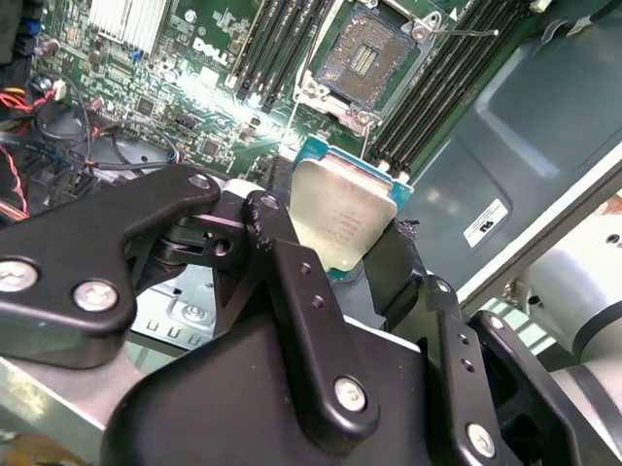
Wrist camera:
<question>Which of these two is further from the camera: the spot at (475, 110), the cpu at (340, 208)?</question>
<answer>The spot at (475, 110) is the farther one.</answer>
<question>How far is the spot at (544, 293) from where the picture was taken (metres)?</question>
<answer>Roughly 0.379 metres from the viewpoint.</answer>
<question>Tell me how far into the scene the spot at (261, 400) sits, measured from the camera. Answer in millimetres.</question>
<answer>62 millimetres, roughly.</answer>
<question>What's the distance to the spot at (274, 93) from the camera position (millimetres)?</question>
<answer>It's roughly 292 millimetres from the lens.</answer>
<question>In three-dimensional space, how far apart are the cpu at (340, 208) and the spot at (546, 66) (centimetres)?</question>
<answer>Around 20.0 centimetres, point to point.</answer>
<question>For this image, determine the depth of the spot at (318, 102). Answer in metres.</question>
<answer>The camera is 0.288 metres from the spot at (318, 102).</answer>
